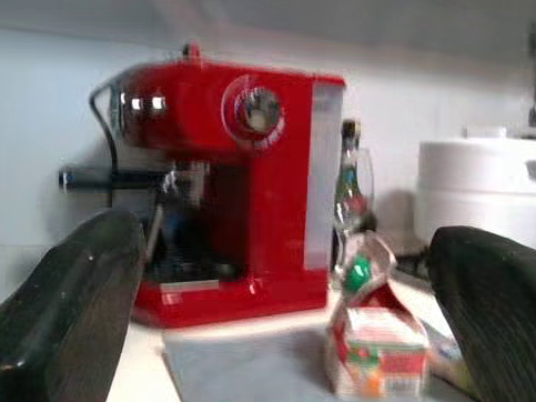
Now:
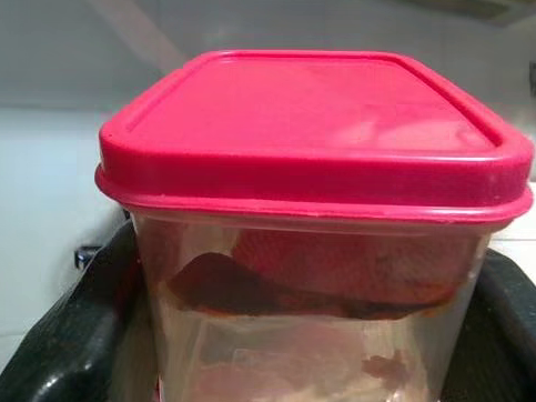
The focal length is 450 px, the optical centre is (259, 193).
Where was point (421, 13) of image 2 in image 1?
out of view
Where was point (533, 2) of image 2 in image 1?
out of view
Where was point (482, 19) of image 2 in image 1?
out of view
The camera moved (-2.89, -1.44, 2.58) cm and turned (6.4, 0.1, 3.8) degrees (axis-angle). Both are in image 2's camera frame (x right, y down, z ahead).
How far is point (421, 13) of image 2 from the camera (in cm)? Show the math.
Same point in image 1: out of view, so can't triangulate
Depth by eye ~ 88.6 cm
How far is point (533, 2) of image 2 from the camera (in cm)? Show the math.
Same point in image 1: out of view, so can't triangulate
Depth by eye ~ 88.2 cm
